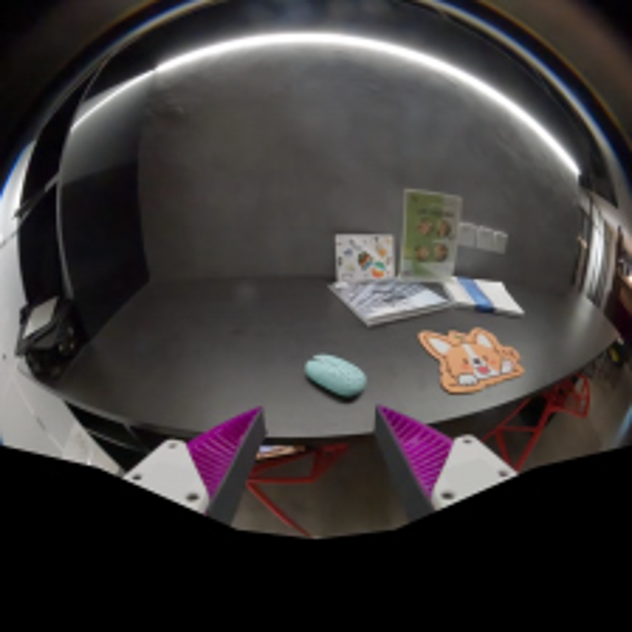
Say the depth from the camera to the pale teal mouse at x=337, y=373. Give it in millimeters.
382 mm
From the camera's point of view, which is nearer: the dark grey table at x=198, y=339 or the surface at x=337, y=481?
the dark grey table at x=198, y=339
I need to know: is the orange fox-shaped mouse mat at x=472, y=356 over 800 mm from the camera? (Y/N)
N
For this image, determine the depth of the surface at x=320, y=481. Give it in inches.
44.2 in
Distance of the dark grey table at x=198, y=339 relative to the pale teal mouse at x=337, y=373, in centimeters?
31.8 cm
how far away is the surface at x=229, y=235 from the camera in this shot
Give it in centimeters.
75.1 cm
